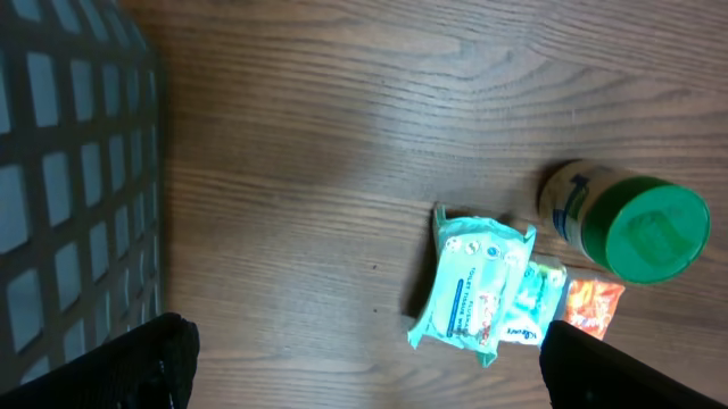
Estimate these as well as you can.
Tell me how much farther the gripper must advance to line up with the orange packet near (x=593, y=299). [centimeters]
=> 16.9
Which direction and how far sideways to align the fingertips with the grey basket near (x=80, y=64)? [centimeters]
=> 11.3 to the left
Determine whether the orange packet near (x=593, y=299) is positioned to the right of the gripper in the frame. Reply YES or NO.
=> YES
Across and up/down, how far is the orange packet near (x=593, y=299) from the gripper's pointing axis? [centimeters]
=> 19.0 to the right, then 13.2 down
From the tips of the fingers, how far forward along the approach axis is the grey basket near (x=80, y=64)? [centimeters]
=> 8.5
